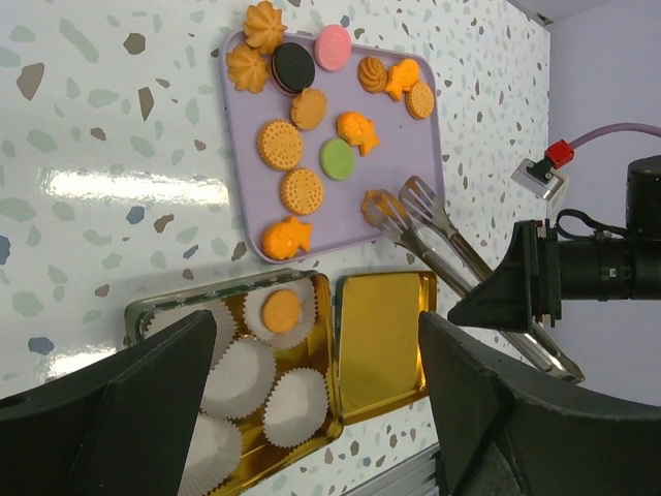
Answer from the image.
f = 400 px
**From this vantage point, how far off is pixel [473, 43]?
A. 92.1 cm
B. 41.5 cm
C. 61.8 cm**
C. 61.8 cm

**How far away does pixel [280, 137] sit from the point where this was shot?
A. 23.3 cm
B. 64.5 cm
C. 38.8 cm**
C. 38.8 cm

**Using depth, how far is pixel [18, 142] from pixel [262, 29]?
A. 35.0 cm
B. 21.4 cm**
B. 21.4 cm

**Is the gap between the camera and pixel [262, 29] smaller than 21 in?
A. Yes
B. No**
A. Yes

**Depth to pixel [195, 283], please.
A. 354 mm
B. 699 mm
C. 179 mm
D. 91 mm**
A. 354 mm

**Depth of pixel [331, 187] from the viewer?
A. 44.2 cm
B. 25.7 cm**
A. 44.2 cm

